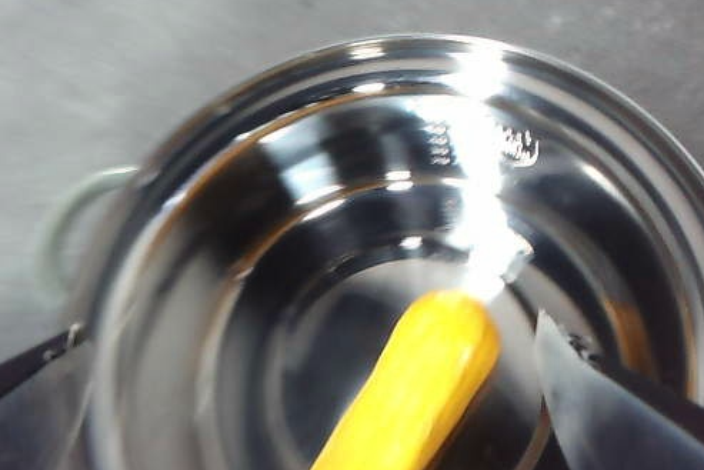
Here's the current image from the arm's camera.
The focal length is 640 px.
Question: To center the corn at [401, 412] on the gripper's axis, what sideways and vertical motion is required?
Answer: Just 1 inch to the right and 3 inches down.

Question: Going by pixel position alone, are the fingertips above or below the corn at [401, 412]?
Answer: In the picture, the fingertips are above the corn at [401, 412].

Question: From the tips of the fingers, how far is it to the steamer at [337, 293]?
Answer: It measures 8 inches.

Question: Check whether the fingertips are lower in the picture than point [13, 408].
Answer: No.

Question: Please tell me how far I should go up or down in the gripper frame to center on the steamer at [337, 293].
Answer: The up/down move of the end effector in its own frame that lines it up with the steamer at [337, 293] is 3 inches down.

